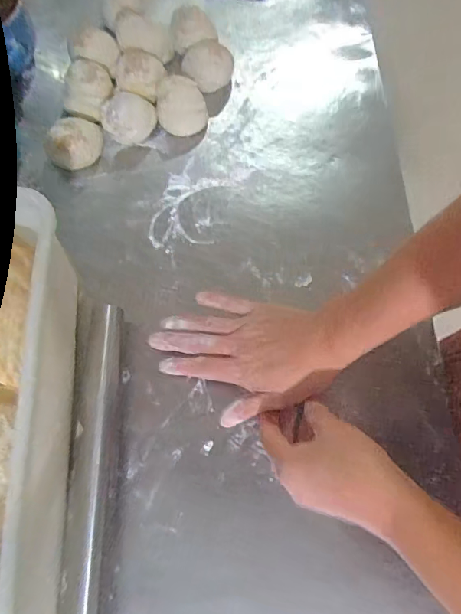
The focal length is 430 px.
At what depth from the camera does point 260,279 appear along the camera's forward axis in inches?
17.98

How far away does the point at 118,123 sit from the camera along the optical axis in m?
0.49

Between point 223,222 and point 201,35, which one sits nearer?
point 223,222

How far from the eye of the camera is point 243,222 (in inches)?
19.12

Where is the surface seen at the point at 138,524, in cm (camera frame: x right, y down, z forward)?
(-7.8, 18.5, 36.8)

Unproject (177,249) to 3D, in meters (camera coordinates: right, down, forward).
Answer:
(-0.058, -0.063, 0.471)

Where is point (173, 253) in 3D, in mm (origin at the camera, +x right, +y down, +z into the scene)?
(-62, -58, 470)

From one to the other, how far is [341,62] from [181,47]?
0.22 metres

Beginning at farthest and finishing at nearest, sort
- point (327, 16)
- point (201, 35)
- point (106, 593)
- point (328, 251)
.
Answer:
point (327, 16) > point (201, 35) > point (328, 251) > point (106, 593)

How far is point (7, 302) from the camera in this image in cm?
34.1

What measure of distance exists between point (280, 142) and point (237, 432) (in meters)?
0.35

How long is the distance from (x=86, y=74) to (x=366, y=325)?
42.6 centimetres

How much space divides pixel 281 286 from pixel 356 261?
86 millimetres

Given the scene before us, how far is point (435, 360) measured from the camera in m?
0.42

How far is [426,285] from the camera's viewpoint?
1.046ft

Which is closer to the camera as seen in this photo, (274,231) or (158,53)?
(274,231)

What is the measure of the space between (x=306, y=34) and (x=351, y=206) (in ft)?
0.96

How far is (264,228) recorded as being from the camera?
48.2 centimetres

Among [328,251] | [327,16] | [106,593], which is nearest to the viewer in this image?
[106,593]

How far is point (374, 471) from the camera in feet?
0.97

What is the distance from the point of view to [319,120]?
1.769 ft

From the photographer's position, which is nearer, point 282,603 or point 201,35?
point 282,603

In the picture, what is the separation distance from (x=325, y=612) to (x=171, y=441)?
18.8 cm
